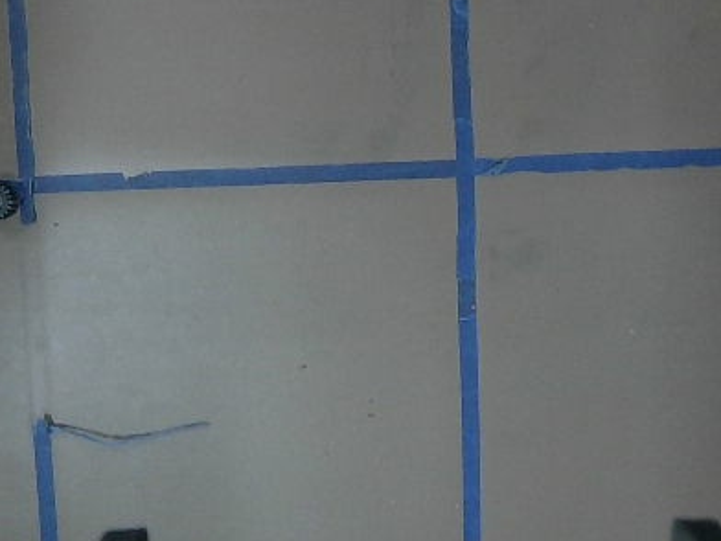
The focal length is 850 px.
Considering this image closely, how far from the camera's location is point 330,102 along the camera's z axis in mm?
463

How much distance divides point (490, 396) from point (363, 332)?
80mm

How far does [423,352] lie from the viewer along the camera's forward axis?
0.484m

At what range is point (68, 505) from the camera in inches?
19.60

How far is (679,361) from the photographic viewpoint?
1.585 ft

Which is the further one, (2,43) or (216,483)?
(216,483)

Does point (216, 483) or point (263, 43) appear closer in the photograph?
point (263, 43)

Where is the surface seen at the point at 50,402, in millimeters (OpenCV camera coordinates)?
(-178, 75, 489)

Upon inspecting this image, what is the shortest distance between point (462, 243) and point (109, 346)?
0.208 metres

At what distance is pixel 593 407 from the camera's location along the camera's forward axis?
1.599 ft

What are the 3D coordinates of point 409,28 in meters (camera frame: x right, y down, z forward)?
(0.026, -0.130, 0.457)

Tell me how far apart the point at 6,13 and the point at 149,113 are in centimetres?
9.5

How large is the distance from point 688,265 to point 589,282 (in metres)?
0.055

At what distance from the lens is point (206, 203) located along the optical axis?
473 mm

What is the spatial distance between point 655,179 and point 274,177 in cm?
20.8

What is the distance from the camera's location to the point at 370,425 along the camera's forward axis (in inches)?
19.32

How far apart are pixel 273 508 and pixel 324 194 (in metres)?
0.185

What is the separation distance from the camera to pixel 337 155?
0.468 meters

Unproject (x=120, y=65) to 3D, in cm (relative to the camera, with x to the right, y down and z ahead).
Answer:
(-13.2, -11.2, 46.2)

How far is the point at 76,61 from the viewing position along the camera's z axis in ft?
1.514
